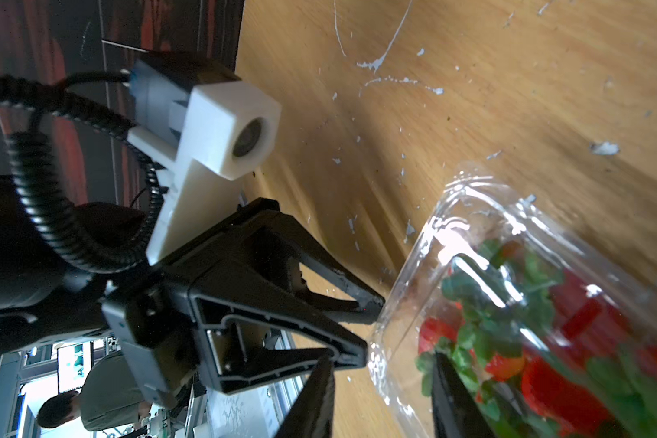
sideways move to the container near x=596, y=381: 3 inches right
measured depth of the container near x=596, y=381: 3 inches
